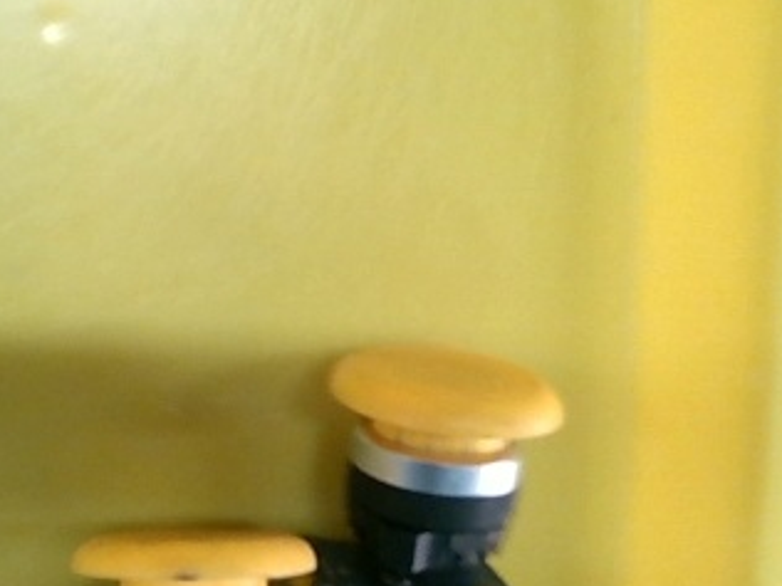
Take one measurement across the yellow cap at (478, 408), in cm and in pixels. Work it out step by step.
Physical span ≈ 4.0 cm
Edges: (329, 384), (561, 422)
Span in the image = √((561 − 329)² + (422 − 384)²) = 235 px
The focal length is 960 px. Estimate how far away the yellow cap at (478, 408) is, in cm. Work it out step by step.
Depth = focal length × physical span ÷ span in the image = 960 × 4.0 ÷ 235 = 16.3 cm
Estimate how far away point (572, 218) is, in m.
0.203
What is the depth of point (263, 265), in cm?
18.8
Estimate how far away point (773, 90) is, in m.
0.179
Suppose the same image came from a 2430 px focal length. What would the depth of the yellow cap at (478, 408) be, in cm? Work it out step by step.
Depth = focal length × physical span ÷ span in the image = 2430 × 4.0 ÷ 235 = 41.4 cm
